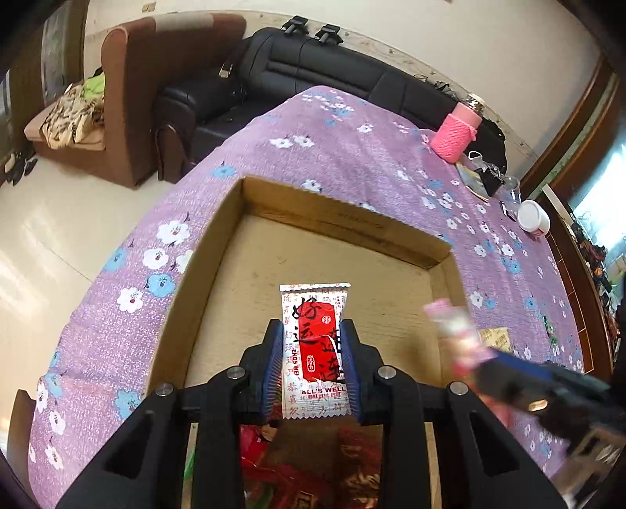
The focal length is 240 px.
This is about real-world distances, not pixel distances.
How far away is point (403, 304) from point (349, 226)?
0.082 meters

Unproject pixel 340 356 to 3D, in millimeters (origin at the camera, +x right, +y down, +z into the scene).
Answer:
(14, 45, 110)

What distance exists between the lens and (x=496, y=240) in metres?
0.331

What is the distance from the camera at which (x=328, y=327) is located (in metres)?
0.119

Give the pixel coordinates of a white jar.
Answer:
(533,217)

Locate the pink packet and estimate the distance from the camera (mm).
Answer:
(453,325), 109 mm

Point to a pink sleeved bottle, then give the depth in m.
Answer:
(456, 133), 0.409 m

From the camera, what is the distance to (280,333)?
11.3 centimetres

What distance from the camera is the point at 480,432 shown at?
44 millimetres

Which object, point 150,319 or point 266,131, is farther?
point 266,131

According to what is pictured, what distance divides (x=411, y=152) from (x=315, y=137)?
22.4cm

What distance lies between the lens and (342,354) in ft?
0.337

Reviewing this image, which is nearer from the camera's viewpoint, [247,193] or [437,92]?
[247,193]

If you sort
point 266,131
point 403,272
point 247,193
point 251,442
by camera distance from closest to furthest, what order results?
point 251,442, point 247,193, point 403,272, point 266,131

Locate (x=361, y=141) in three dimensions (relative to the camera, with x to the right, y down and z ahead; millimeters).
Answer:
(81, -196, 346)

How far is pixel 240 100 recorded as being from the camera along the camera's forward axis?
104.9 centimetres

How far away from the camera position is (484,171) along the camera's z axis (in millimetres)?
461

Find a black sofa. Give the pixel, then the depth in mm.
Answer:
(332, 67), 1005 mm

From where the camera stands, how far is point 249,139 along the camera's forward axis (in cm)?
25.4

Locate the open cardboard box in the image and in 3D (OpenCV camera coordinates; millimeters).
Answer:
[340,217], at (24, -37, 194)

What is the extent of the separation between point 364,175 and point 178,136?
1.072m

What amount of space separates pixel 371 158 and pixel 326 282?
228 mm
